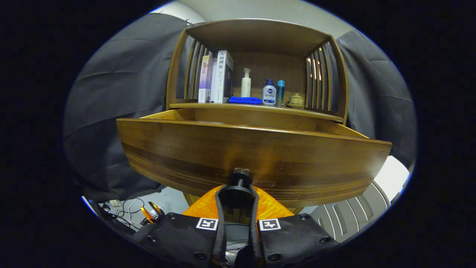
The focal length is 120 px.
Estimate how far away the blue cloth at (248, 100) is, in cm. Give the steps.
Real span ≈ 13.5 cm
Edges: (228, 99), (262, 101)
Span in pixels = √((262 - 228)² + (101 - 99)²) = 34 px
Distance from the camera = focal length · real span / span in pixels = 120 · 13.5 / 34 = 47.6 cm
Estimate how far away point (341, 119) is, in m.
0.26
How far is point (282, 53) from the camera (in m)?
0.49
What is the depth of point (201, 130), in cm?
13.2
